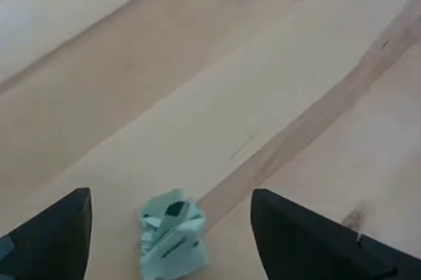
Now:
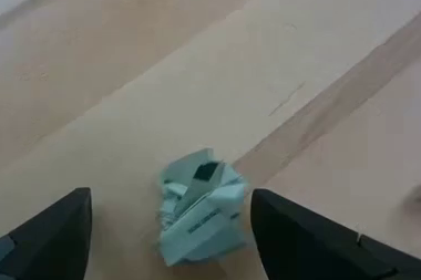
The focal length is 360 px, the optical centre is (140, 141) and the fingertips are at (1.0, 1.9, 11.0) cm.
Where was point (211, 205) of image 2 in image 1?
[179, 235]
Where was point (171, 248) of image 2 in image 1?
[149, 270]
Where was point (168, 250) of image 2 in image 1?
[147, 271]
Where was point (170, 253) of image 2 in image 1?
[148, 274]
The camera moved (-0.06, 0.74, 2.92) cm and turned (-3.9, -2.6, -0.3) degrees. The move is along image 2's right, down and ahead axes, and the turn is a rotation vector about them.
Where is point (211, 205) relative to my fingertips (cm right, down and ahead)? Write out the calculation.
In image 1: (179, 235)
Lens distortion: small
Corrected for the turn = (179, 235) rotated by (3.9, 2.6, 0.3) degrees = (194, 210)
Shift in x = 194 - 211 = -17 px
Pixels from centre = 194 - 140 = 54 px
Depth = (focal length × move right - pixels from centre × move ahead) / shift = (360 × (-0.06) - 54 × 2.92) / (-17) = (-21.6 - 157.68) / (-17) = -179.28 / (-17) = 10.5 cm
Right of the camera = (x - centre x) × depth / focal length = (211 - 140) × 10.5 / 360 = 2.1 cm
Down from the camera = (y - centre y) × depth / focal length = (205 - 141) × 10.5 / 360 = 1.9 cm
From the fingertips = (right, down, depth) - fingertips = (2.1, 1.9, 10.5) - (1.0, 1.9, 11.0) = (1.1, 0.0, -0.5) cm
Is that point where the fingertips would close? yes
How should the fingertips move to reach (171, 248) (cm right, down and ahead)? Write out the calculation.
In image 1: (149, 270)
Lens distortion: small
Corrected for the turn = (149, 270) rotated by (3.9, 2.6, 0.3) degrees = (164, 243)
Shift in x = 164 - 171 = -7 px, too small to triangulate
Depth by eye ≈ 10.5 cm
Right of the camera = (x - centre x) × depth / focal length = (171 - 140) × 10.5 / 360 = 0.9 cm
Down from the camera = (y - centre y) × depth / focal length = (248 - 141) × 10.5 / 360 = 3.1 cm
From the fingertips = (right, down, depth) - fingertips = (0.9, 3.1, 10.5) - (1.0, 1.9, 11.0) = (-0.1, 1.2, -0.5) cm
Is that point where the fingertips would close? yes
